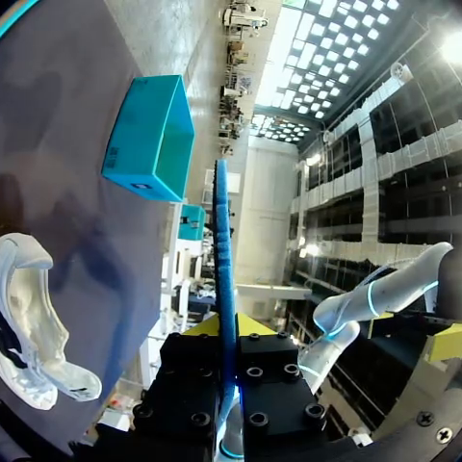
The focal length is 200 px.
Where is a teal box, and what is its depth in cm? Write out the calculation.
Pixel: (192, 214)
Endpoints: (190, 240), (195, 205)
Span in pixels = √((195 - 190)² + (240 - 205)²) = 35 px
True span ≈ 28.8 cm
Distance = focal length × true span / span in pixels = 200 × 28.8 / 35 = 164.6 cm
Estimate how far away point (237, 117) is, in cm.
679.0
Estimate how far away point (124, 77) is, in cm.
34.1
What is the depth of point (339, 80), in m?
4.363
